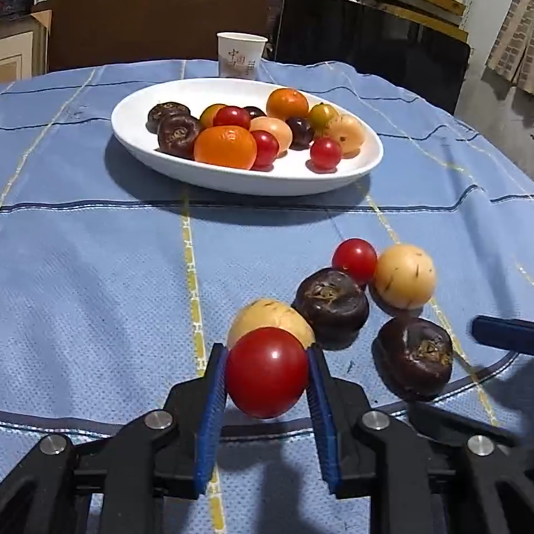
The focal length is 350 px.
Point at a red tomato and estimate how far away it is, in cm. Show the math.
Location: (268, 362)
Edges: (235, 403), (298, 340)
Apparent size = √((298 − 235)² + (403 − 340)²) = 89 px
Physical size ≈ 2.8 cm
Distance from the camera = focal length × physical size / apparent size = 350 × 2.8 / 89 = 11.0 cm
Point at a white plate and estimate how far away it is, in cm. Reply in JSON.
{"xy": [291, 177], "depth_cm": 22.2}
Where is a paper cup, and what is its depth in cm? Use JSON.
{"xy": [240, 51], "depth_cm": 41.6}
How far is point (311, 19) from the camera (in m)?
1.058
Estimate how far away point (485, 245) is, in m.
0.270
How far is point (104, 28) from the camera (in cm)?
93.1
